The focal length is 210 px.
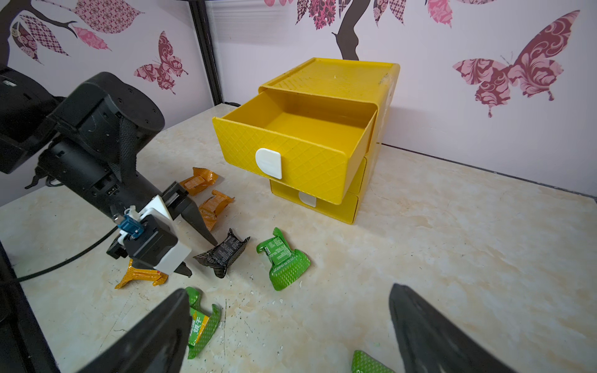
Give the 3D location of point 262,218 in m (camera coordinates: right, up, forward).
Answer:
(-0.058, -0.075, 0.427)

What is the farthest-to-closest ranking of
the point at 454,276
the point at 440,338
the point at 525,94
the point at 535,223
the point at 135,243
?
the point at 525,94
the point at 535,223
the point at 454,276
the point at 135,243
the point at 440,338

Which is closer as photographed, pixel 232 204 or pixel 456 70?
pixel 232 204

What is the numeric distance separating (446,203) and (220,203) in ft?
1.556

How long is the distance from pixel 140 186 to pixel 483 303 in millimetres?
485

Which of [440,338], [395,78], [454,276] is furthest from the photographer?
[395,78]

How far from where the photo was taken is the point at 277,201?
18.16 inches

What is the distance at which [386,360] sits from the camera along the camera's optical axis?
0.842 feet

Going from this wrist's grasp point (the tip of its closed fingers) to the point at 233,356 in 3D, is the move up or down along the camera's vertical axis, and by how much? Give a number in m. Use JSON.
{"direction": "down", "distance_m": 0.159}

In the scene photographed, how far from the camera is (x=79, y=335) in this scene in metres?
0.287

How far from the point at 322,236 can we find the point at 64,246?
1.605 feet

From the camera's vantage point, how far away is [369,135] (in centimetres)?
28.3

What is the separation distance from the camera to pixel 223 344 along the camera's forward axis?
275 mm

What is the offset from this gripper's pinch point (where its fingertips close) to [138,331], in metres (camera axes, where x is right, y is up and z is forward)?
(-0.051, 0.003, -0.026)

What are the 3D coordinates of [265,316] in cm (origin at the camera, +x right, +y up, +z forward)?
(-3.7, -18.2, 29.7)

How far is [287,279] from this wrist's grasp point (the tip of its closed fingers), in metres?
0.251

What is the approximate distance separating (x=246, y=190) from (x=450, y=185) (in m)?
0.470

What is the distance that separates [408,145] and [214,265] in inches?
23.71

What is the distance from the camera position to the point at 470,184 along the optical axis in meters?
0.476

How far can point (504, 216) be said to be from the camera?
0.408 metres

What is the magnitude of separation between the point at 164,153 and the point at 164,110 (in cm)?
26.2

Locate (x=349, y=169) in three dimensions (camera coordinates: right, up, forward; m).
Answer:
(0.060, 0.009, 0.217)

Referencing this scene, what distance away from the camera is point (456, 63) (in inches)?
19.14

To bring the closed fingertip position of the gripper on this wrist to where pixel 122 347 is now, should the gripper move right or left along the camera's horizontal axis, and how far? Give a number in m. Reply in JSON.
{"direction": "left", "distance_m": 0.052}

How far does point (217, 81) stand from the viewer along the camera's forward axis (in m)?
0.927

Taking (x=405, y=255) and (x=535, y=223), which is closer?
(x=405, y=255)

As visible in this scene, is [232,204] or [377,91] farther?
[232,204]
